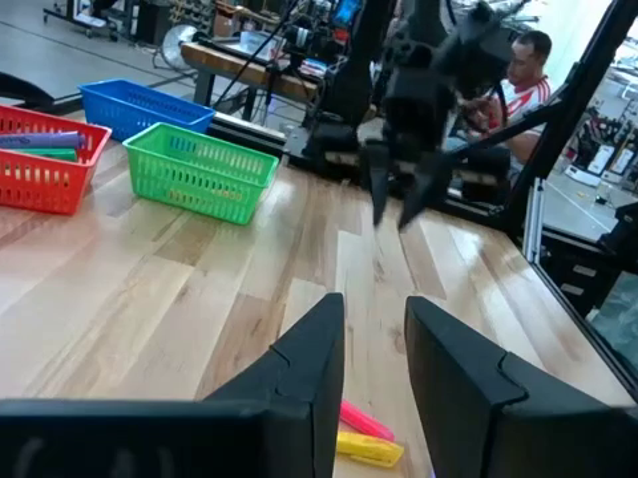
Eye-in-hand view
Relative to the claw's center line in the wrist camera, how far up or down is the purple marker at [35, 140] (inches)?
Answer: Up 0.4 in.
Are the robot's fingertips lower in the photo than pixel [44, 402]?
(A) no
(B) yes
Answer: A
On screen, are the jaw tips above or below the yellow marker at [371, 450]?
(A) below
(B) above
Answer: B
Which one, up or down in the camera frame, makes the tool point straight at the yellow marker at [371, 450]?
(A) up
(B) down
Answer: B
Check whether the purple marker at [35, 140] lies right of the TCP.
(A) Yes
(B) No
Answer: B
